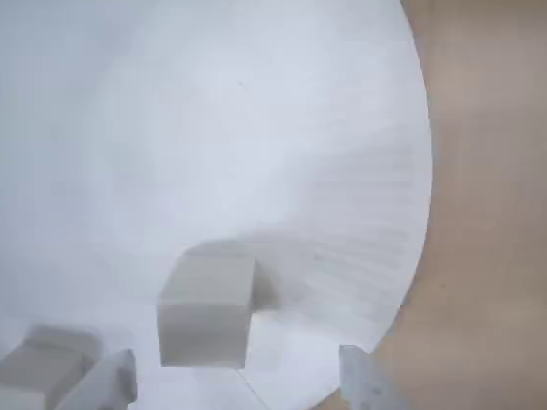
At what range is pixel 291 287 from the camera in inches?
4.84

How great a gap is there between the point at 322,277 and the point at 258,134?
5.5cm

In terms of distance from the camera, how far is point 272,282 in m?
0.122

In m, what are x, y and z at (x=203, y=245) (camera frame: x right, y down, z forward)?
(-0.025, 0.014, 0.118)

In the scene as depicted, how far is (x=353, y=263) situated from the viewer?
120mm

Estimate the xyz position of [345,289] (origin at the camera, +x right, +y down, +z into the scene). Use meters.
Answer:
(0.026, 0.031, 0.123)

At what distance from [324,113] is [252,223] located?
4.2 centimetres

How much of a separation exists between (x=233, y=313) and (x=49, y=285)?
0.269 feet

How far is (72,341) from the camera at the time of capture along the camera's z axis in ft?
0.429

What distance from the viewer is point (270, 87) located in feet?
0.335

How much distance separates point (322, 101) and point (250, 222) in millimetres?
45

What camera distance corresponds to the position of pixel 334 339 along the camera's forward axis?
5.11 inches

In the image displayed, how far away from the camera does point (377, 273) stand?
0.122 meters

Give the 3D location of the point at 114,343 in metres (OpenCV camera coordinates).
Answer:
(-0.066, 0.057, 0.132)

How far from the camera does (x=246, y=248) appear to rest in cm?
11.8

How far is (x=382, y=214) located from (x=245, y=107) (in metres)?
0.056

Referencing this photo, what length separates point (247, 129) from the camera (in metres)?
0.107

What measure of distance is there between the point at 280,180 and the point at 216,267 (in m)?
0.036
